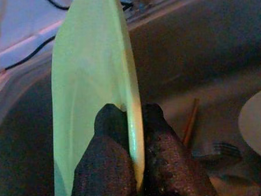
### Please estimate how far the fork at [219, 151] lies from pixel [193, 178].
0.297 m.

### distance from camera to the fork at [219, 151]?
0.332 m.

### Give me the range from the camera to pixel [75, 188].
0.059 m.

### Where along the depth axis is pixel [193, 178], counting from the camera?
0.060 m.

